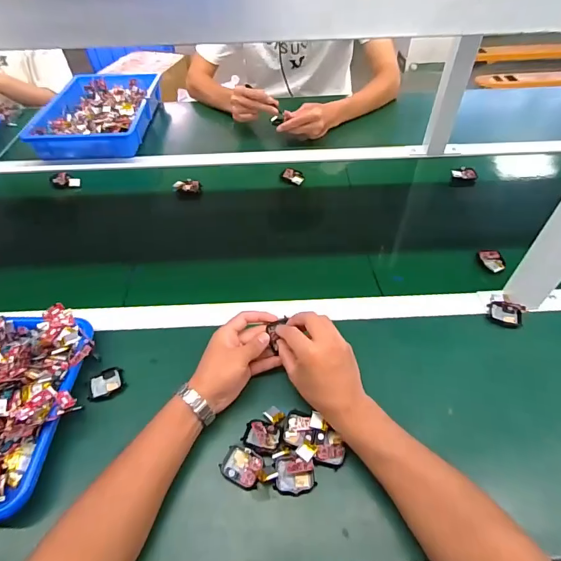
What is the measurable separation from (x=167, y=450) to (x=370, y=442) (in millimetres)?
219

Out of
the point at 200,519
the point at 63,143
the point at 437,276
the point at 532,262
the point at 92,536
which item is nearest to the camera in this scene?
the point at 92,536

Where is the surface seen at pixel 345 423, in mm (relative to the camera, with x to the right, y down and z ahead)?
(72, 156, 417)

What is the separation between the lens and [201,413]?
0.434 meters

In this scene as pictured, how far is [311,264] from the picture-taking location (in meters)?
0.904

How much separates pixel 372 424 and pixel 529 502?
242 millimetres

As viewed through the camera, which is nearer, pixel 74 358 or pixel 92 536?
pixel 92 536

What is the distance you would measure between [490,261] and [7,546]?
830mm

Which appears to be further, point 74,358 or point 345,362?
point 74,358

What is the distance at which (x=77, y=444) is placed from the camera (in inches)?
18.50

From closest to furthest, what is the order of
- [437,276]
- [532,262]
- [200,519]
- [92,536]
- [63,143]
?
[92,536] < [200,519] < [532,262] < [63,143] < [437,276]

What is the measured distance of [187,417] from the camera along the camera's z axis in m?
0.426

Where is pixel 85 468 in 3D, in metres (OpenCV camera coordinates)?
(-0.244, 0.235, 0.478)

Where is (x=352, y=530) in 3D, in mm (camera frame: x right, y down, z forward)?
(75, 263, 401)

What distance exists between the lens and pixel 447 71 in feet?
2.403

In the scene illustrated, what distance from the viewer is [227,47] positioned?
1008 mm

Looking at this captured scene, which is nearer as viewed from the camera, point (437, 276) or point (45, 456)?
point (45, 456)

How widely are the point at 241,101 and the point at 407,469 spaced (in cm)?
78.5

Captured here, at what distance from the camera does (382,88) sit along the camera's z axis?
933mm

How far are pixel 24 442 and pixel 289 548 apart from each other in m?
0.321

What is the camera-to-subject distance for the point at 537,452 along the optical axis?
1.530 feet

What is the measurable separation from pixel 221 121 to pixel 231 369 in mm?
866

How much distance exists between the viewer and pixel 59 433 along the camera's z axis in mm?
451
